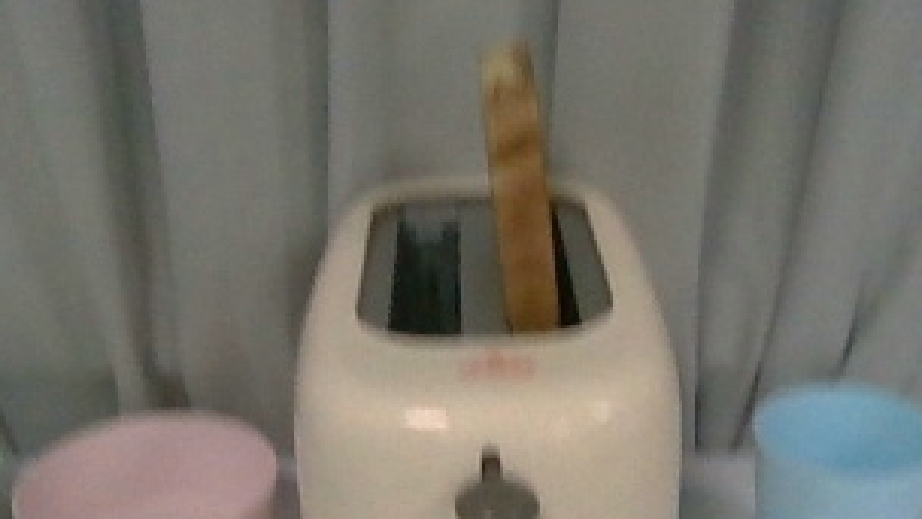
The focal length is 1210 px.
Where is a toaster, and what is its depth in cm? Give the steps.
Position in the image: (486, 468)
Opposite edges: (301, 484), (677, 484)
Size in the image = 677 - 301 = 376 px
Physical size ≈ 11.9 cm
Distance = focal length · physical size / size in the image = 1210 · 11.9 / 376 = 38.3 cm
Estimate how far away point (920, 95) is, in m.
0.507
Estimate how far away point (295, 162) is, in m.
0.526
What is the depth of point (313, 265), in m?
0.555
